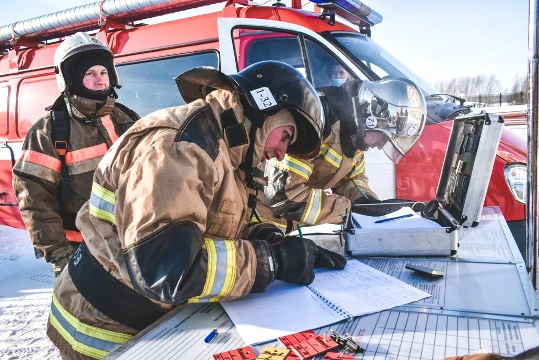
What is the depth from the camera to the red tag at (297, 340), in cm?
104.1
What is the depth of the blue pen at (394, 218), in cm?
188.3
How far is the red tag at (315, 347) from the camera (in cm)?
99.1
